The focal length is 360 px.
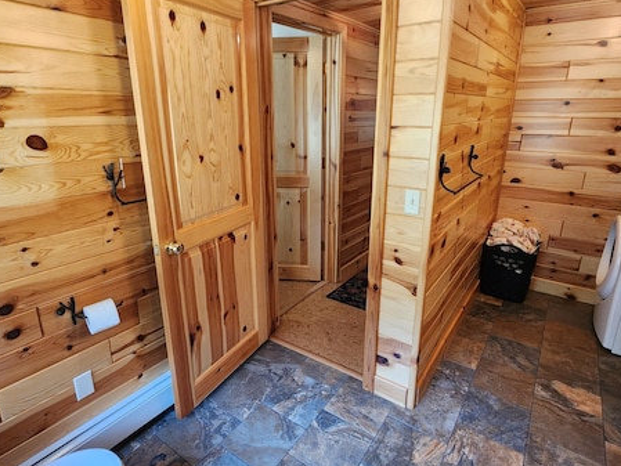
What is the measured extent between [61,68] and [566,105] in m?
3.11

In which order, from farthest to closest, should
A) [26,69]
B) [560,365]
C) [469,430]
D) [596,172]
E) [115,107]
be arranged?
[596,172]
[560,365]
[469,430]
[115,107]
[26,69]

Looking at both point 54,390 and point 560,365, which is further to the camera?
point 560,365

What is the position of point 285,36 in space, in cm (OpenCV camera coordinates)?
(-19, -151, 266)

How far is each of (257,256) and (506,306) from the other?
198cm

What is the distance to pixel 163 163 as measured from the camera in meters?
1.43

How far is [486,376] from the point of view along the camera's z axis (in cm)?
207

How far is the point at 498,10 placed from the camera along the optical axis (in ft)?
6.17

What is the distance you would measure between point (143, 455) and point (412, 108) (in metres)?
1.90

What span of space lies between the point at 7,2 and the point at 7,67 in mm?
198

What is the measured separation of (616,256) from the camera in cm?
214

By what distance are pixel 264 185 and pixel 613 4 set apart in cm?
257

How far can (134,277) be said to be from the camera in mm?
1630

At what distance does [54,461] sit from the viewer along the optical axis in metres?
1.29

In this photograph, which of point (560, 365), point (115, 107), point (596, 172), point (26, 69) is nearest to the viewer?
point (26, 69)

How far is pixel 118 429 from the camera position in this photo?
1.66 meters

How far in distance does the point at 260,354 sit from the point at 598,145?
9.15 feet

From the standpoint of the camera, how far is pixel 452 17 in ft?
4.17

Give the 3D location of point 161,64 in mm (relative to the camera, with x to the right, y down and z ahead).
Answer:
(-573, -653, 1345)

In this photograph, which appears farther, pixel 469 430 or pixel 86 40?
pixel 469 430

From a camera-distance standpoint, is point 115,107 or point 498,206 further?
point 498,206

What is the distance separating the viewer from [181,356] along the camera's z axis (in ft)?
5.51

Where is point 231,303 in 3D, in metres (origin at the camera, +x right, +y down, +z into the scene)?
(-0.43, 0.38, 1.98)
